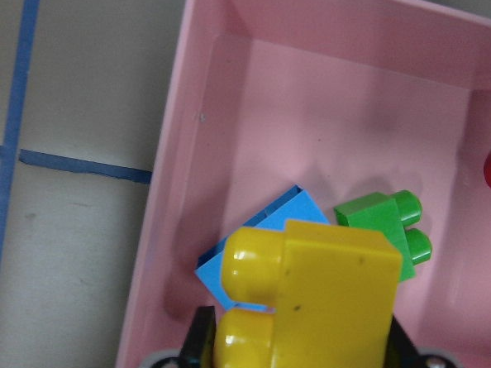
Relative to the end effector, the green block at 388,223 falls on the right.
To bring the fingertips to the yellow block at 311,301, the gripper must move 0 centimetres to the right, 2 centimetres up and 4 centimetres back.
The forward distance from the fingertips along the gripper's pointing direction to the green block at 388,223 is 12 centimetres.
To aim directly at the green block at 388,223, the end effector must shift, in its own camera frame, up.
